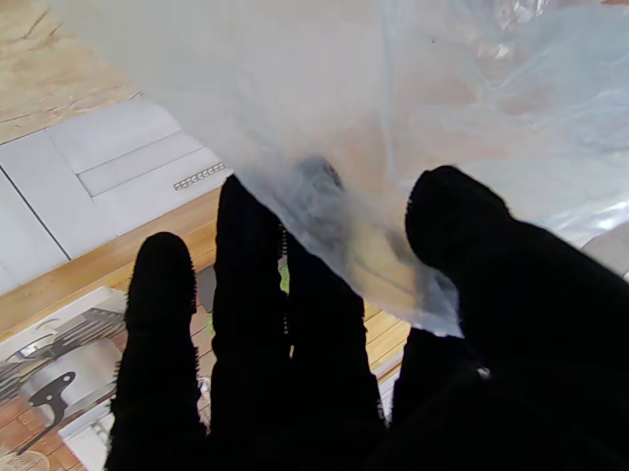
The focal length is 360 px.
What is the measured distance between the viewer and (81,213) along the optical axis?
38.7 cm

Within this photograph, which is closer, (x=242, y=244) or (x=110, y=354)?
(x=242, y=244)

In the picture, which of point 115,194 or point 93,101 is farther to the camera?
point 115,194

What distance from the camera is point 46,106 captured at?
291mm

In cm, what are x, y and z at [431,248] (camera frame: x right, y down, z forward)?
(2.7, 0.3, 8.1)

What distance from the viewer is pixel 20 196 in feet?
1.18

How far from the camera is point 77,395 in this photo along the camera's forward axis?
39.4 centimetres

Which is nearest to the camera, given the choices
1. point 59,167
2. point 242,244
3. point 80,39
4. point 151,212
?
point 242,244

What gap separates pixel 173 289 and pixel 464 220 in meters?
0.08

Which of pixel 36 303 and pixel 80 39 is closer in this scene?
pixel 80 39

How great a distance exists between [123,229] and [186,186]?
8.6 centimetres

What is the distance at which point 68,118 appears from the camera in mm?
340

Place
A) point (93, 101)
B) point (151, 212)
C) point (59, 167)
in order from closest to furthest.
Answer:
point (93, 101)
point (59, 167)
point (151, 212)

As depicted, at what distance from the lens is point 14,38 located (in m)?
0.18

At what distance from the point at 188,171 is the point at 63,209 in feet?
0.44

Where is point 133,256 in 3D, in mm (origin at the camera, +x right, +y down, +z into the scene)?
(-209, 24, 415)

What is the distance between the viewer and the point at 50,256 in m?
0.38

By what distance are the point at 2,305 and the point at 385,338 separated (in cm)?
44.8

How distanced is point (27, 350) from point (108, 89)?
27.9cm

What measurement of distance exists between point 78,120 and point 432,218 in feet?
1.34

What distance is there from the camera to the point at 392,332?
0.51m

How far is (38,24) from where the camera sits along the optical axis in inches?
6.95

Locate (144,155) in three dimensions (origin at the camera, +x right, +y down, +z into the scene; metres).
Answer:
(-0.193, -0.091, 0.407)
